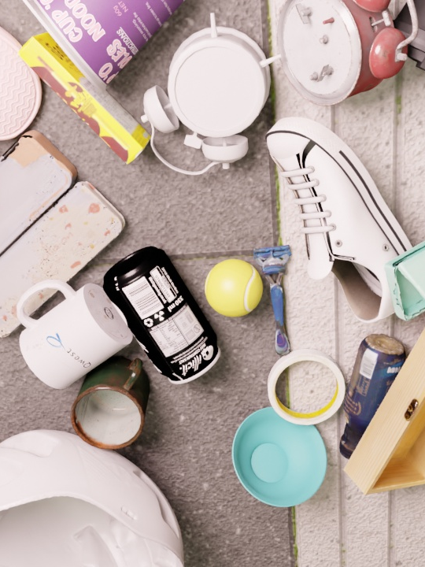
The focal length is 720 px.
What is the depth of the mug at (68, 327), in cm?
82.2
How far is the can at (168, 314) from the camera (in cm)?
81.9
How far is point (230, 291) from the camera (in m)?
0.78
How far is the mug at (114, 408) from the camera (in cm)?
85.9
